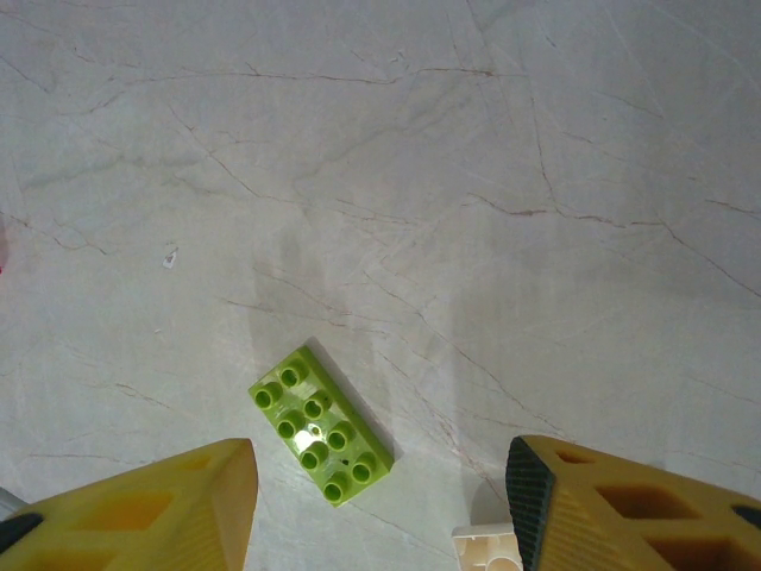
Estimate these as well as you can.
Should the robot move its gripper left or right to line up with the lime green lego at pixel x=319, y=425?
Left.
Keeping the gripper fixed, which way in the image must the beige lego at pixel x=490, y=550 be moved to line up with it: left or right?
Left.
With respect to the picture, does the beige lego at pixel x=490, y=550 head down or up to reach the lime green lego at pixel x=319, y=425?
Up.
